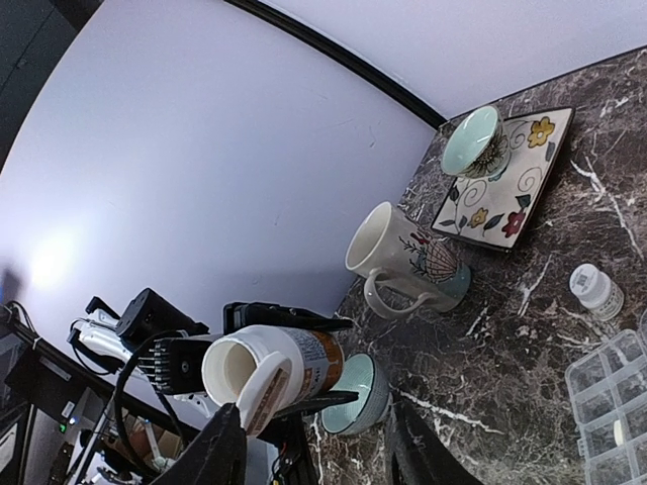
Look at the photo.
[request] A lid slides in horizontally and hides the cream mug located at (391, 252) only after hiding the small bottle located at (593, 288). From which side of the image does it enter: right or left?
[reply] right
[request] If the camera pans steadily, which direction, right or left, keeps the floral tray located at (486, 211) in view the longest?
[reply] right
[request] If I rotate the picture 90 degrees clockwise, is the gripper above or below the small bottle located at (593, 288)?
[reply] above
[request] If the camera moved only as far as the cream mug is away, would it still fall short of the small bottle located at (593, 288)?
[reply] no
